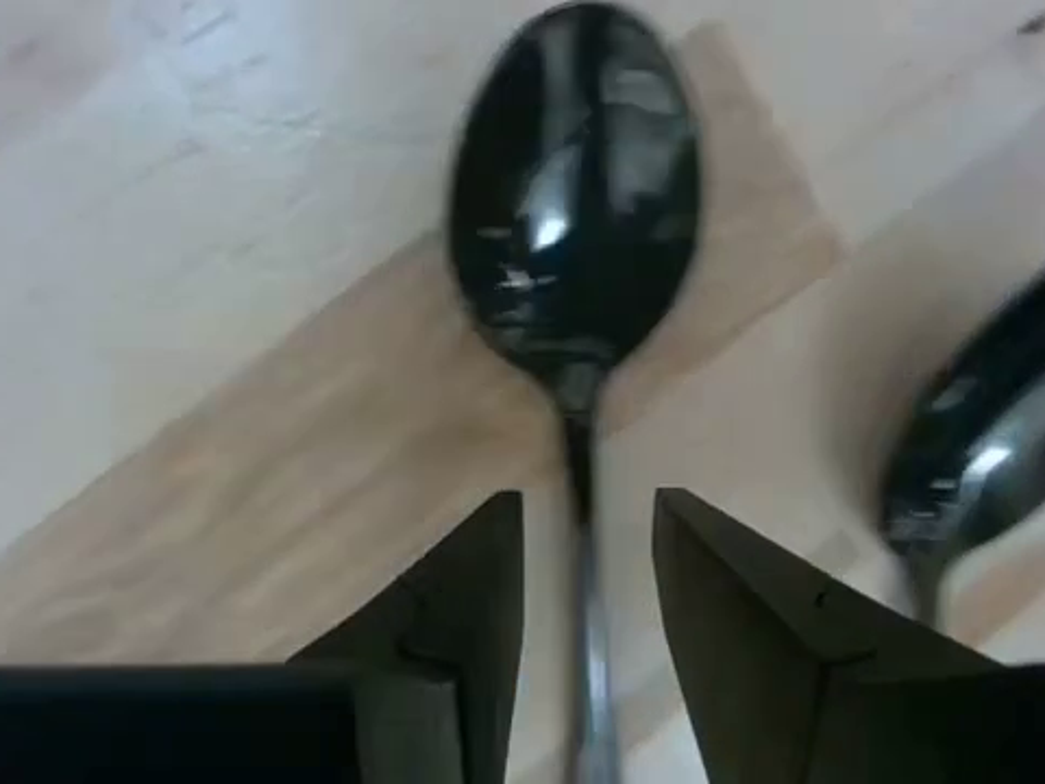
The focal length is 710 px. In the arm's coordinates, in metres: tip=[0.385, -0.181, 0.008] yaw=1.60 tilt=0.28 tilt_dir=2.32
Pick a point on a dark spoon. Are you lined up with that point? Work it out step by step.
Dark spoon: pixel (575, 186)
Going straight down, the gripper lands at: (574, 495)
Gap right in the image ≈ -0.006 m
Gap up in the image ≈ 0.049 m
Image right, in the arm's axes = (cos(yaw), sin(yaw)) = (cos(1.60), sin(1.60)) = (-0.029, 1.000)
Image up, in the arm's axes = (-sin(yaw), cos(yaw)) = (-1.000, -0.029)
Move = gap right · image right + gap up · image up = -0.006 · (-0.029, 1.000) + 0.049 · (-1.000, -0.029) = (-0.049, -0.007) m
Goal = tip + move = (0.385, -0.181) + (-0.049, -0.007) = (0.336, -0.188) m
Distance to move = √((-0.049)² + (-0.007)²) = 0.049 m
Lined up (within 0.02 m)? 0.049 ≥ 0.02, so no
